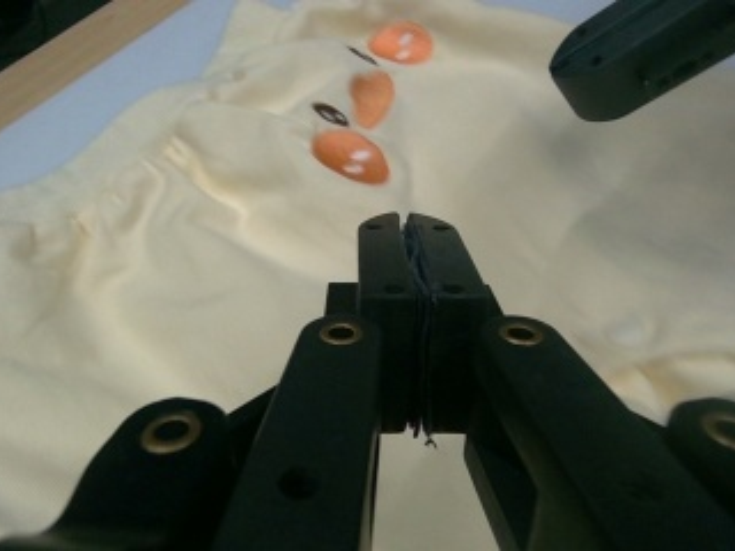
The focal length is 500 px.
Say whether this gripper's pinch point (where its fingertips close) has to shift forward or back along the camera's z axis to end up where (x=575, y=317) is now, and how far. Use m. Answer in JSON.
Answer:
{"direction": "forward", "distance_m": 0.042}

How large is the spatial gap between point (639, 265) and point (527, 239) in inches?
1.43

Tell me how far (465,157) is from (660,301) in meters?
0.089

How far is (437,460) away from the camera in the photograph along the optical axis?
0.125 metres

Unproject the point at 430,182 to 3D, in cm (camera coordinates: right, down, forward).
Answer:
(2.4, -3.6, 19.3)

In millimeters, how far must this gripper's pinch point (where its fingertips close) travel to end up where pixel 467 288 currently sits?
27

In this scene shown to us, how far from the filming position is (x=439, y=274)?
0.292ft

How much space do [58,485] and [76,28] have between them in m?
0.345

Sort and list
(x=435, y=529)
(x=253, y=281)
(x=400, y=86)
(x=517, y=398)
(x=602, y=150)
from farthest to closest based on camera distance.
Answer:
(x=400, y=86), (x=602, y=150), (x=253, y=281), (x=435, y=529), (x=517, y=398)

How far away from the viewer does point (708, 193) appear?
18.0cm

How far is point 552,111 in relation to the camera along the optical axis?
20.7cm

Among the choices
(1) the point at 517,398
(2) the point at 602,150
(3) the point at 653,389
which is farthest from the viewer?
(2) the point at 602,150

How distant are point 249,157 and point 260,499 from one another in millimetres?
152

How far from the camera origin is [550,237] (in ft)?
0.564

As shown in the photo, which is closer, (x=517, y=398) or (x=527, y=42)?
(x=517, y=398)

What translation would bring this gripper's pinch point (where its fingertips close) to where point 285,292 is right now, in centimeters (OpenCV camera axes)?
(-3.7, 0.4, 5.3)

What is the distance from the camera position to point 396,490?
0.395ft

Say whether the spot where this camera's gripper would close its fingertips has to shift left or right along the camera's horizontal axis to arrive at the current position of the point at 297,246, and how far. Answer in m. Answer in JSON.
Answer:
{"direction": "left", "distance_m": 0.034}

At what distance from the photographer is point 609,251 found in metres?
0.165

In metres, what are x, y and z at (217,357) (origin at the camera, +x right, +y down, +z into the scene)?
(-0.046, 0.025, 0.154)

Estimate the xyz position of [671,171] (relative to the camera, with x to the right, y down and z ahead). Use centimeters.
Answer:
(11.5, -3.9, 18.6)

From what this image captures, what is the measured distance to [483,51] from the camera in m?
0.229

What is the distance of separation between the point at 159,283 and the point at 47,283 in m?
0.042

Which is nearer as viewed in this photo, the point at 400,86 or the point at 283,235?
the point at 283,235

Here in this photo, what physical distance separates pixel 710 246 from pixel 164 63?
28.0cm

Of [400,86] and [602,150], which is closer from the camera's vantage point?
[602,150]

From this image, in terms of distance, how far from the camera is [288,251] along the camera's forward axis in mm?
172
